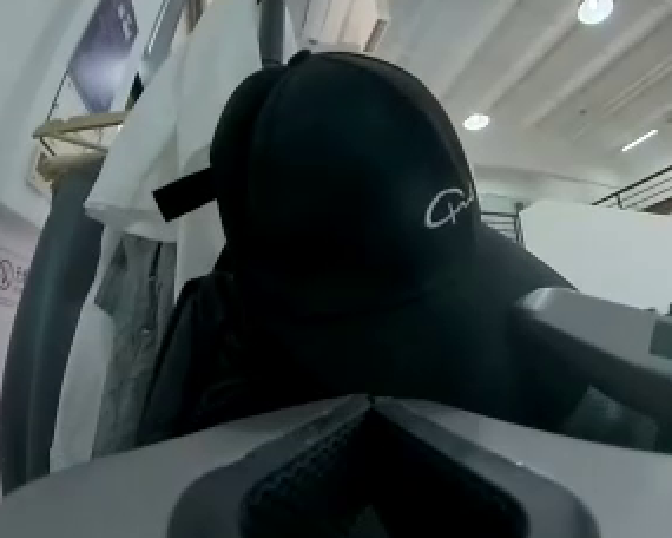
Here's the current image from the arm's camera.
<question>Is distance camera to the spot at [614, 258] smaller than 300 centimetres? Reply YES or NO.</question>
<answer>NO</answer>
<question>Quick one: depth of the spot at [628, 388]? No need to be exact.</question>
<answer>Approximately 11 centimetres</answer>
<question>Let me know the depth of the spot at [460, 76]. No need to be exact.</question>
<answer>Approximately 608 centimetres</answer>
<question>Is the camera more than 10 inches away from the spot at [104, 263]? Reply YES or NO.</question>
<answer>YES</answer>
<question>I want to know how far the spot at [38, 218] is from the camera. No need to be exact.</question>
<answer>Approximately 69 centimetres</answer>
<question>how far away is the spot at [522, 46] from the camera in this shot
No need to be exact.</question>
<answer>Approximately 509 centimetres</answer>
